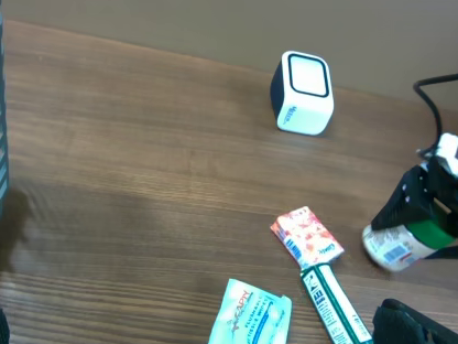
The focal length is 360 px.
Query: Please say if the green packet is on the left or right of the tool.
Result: Right.
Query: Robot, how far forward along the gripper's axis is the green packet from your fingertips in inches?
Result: 7.5 inches.
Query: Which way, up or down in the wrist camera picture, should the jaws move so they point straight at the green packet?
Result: Down.
